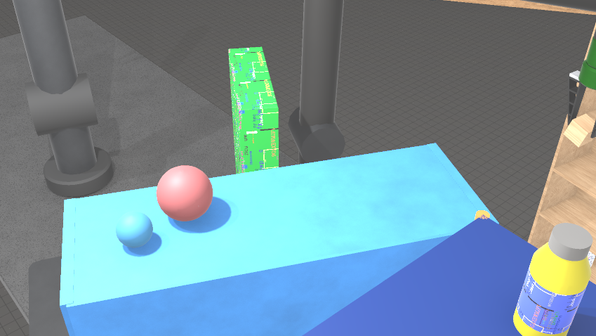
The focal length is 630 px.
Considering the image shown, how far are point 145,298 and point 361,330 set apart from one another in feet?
0.770

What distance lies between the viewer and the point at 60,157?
3.705 ft

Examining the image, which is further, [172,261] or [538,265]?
[172,261]

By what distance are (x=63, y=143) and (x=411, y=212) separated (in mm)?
665

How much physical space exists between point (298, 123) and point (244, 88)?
130mm

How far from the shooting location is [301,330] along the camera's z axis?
29.28 inches

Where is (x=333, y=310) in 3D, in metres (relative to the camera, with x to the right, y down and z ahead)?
(0.041, 0.167, 0.737)

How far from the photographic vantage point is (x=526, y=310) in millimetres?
530

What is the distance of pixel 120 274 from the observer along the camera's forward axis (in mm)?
660

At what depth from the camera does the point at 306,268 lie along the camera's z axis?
0.683m

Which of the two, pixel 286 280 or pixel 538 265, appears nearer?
pixel 538 265

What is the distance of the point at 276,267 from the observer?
0.670m

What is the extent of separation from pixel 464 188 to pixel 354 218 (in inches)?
6.00

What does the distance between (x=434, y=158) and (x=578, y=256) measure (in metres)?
0.360

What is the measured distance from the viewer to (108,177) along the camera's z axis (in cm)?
117.7

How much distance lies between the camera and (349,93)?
2.898 metres

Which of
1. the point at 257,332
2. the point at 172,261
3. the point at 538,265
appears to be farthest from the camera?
the point at 257,332

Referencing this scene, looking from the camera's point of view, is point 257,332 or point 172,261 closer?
point 172,261

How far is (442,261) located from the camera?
61.6 centimetres

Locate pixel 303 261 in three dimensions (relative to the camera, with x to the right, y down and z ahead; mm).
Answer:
(6, 101, 678)

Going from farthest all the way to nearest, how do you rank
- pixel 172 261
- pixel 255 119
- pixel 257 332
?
pixel 255 119, pixel 257 332, pixel 172 261

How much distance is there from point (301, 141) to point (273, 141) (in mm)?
88

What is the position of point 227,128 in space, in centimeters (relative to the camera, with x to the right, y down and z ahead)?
(-15.0, -8.3, 134.0)
